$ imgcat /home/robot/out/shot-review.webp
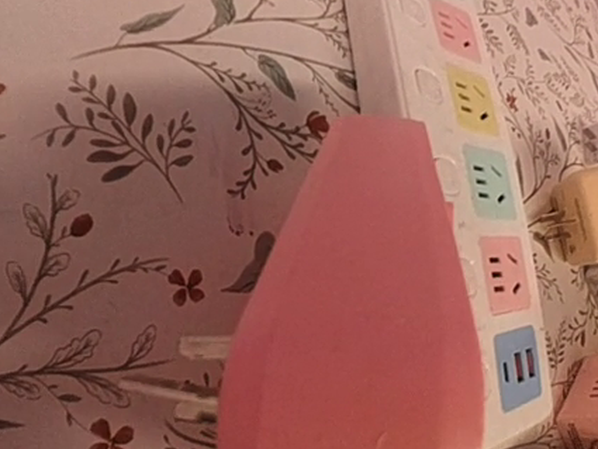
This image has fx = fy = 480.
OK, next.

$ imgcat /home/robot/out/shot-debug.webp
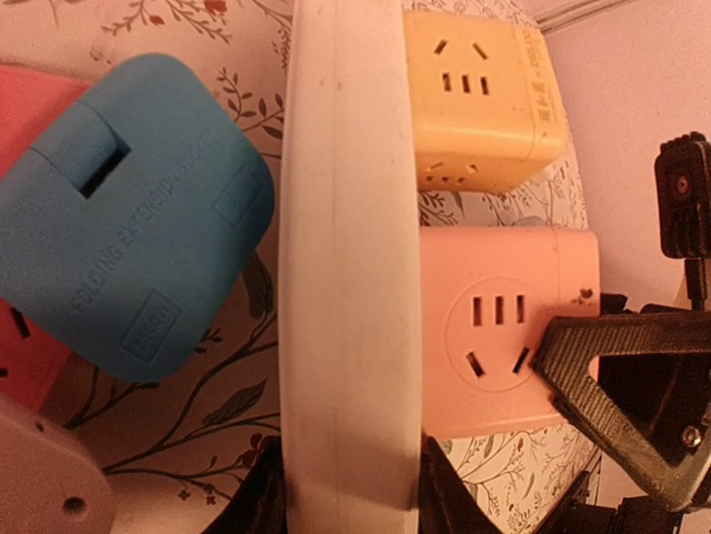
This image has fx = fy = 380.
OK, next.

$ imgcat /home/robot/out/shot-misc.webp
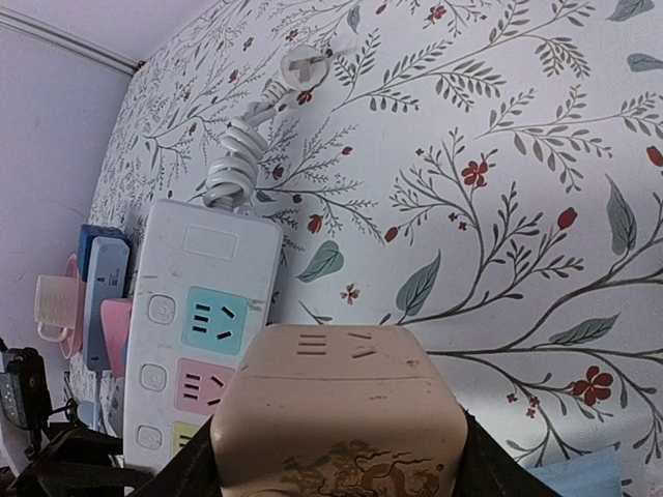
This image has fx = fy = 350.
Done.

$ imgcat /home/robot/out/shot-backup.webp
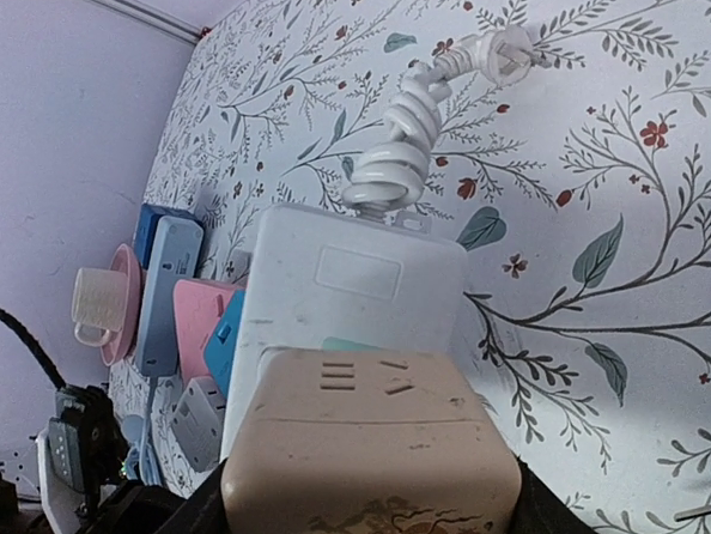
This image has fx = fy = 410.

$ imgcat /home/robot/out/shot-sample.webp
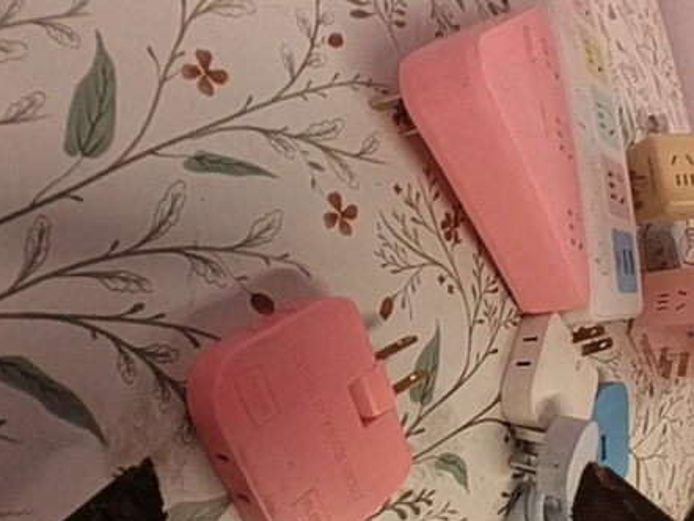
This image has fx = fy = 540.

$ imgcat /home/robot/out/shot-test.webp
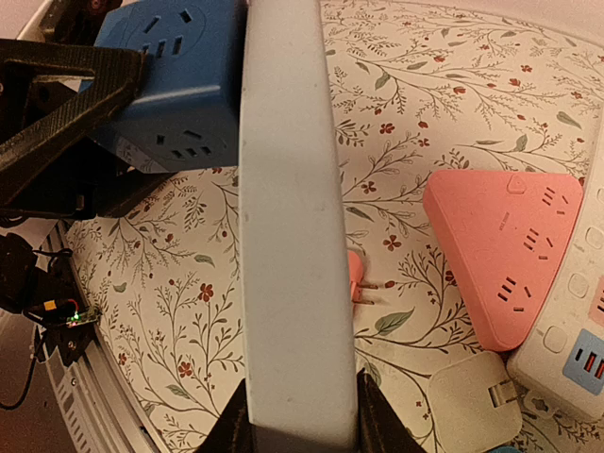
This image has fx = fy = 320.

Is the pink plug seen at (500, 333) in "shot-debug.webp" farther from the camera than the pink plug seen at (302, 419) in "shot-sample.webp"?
no
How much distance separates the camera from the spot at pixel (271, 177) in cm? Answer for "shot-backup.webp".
about 34cm
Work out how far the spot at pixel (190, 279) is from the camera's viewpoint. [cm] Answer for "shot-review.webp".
about 15cm
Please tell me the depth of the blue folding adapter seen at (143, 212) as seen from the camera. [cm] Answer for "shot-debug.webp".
about 7cm
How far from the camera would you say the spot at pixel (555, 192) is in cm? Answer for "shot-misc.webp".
about 13cm
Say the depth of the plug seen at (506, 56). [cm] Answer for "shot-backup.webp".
about 18cm
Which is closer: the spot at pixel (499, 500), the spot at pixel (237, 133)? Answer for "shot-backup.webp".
the spot at pixel (499, 500)
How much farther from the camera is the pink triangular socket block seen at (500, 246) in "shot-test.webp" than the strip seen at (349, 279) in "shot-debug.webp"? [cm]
11cm
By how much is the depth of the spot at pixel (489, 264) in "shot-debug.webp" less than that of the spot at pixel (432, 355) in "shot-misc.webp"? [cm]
5cm
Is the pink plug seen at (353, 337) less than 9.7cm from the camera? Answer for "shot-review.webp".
yes
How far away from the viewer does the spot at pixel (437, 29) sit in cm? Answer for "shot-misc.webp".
about 18cm
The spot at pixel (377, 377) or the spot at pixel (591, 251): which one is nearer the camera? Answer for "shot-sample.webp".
the spot at pixel (377, 377)
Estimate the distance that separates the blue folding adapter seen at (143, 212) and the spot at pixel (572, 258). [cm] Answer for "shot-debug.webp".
about 11cm
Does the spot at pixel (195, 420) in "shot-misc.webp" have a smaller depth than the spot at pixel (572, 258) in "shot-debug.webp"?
no
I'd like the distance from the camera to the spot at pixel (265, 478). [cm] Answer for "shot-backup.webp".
about 6cm
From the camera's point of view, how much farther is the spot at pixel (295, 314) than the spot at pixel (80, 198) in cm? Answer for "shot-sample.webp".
about 2cm
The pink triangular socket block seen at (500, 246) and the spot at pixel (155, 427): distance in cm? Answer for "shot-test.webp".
about 32cm
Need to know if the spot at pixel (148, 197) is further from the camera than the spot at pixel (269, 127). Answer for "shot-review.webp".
no
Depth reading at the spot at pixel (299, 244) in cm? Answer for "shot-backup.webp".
about 14cm
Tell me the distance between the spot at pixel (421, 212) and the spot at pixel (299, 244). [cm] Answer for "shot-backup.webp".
about 9cm
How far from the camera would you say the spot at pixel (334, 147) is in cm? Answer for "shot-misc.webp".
about 21cm
